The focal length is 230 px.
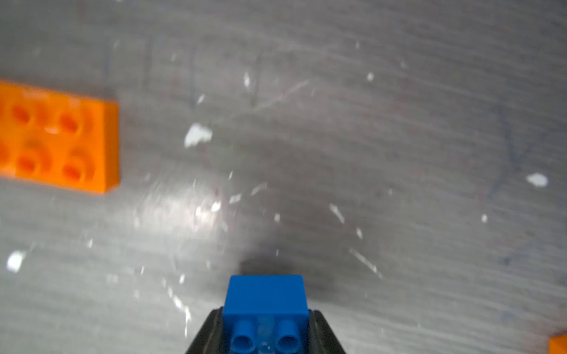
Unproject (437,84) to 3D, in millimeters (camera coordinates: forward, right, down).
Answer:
(86, 54, -30)

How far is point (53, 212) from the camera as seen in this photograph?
9.6 centimetres

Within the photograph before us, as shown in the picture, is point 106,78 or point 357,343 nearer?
point 106,78

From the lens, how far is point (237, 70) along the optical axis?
0.276 feet

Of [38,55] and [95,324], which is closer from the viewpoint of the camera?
[38,55]

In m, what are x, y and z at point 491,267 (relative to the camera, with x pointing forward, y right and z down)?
(0.103, 0.089, 0.037)

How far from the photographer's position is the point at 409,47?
0.08 meters

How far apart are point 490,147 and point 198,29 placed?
113mm

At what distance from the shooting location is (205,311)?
4.27 inches

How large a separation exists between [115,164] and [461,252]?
0.15 m

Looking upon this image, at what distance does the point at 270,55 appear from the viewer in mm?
83

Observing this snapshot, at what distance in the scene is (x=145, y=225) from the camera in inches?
3.85

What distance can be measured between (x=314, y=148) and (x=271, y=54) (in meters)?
0.04

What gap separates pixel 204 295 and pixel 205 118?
0.07m

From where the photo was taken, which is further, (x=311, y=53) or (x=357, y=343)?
(x=357, y=343)

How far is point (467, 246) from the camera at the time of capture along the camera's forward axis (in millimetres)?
100

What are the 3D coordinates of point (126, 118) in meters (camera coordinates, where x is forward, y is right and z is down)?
(0.088, -0.060, -0.021)

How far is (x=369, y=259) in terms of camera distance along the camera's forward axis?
10.2 cm

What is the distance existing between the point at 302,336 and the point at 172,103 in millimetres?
93

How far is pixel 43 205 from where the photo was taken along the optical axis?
96mm

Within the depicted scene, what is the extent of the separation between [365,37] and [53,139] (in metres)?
0.11
